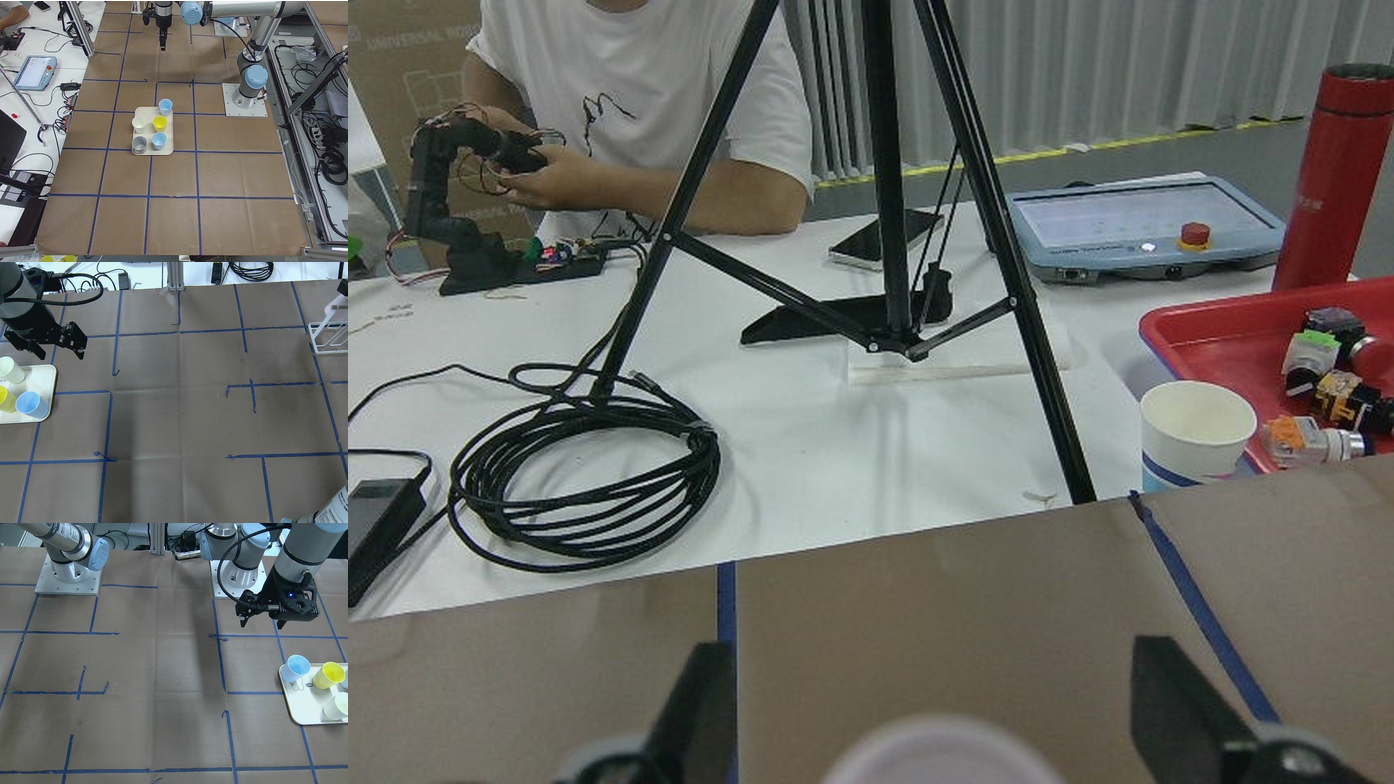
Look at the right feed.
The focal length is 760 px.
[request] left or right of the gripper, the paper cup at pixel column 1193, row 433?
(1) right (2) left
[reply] (1) right
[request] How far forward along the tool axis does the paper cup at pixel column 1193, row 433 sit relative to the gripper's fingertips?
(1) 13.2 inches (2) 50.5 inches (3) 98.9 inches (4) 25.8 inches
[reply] (1) 13.2 inches
